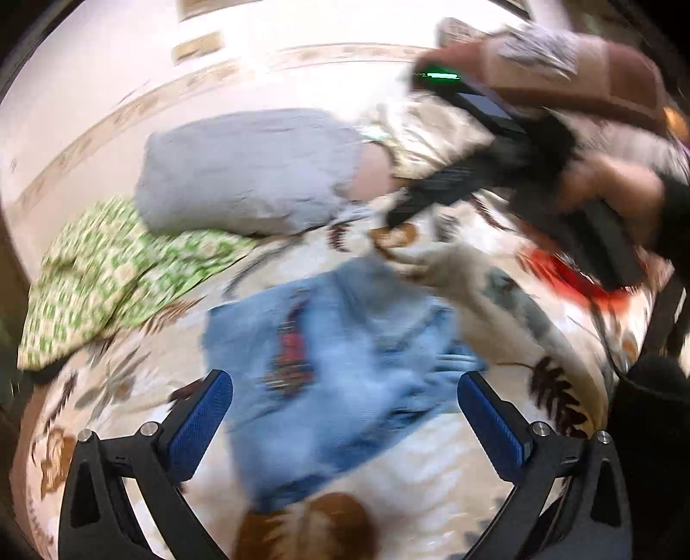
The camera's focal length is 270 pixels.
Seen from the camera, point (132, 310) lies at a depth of 40.4 cm.
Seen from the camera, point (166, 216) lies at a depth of 49.0 cm.
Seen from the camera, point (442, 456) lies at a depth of 16.9 cm.
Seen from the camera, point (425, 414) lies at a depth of 19.3 cm.
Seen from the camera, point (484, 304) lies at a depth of 26.9 cm.
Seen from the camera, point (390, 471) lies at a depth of 16.8 cm.
